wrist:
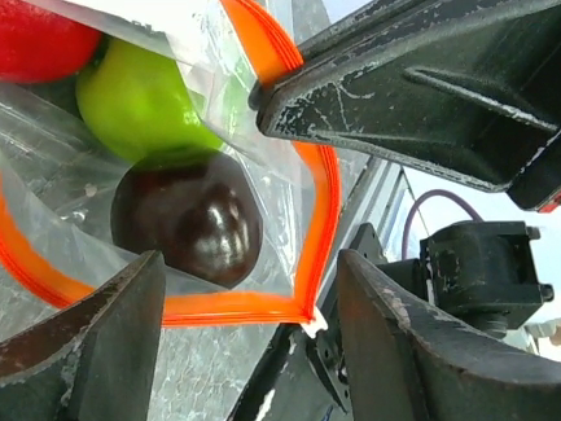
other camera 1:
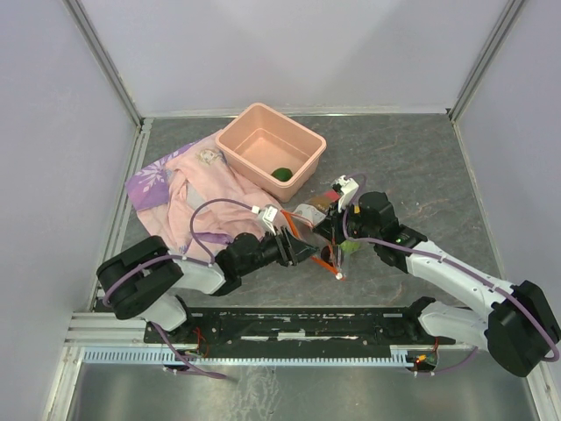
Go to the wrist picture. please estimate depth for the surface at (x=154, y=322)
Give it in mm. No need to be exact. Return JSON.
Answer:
{"answer_mm": 134}
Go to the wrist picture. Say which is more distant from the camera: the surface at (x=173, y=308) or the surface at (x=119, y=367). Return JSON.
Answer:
{"answer": "surface at (x=173, y=308)"}
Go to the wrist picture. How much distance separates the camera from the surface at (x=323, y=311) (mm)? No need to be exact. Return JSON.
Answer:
{"answer_mm": 408}
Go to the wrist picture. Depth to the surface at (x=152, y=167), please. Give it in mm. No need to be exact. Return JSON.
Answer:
{"answer_mm": 202}
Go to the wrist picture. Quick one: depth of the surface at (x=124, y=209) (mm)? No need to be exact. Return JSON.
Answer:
{"answer_mm": 198}
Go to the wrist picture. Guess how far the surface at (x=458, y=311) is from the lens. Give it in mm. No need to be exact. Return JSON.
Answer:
{"answer_mm": 377}
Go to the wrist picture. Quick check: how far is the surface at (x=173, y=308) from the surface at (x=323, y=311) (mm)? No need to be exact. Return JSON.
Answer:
{"answer_mm": 245}
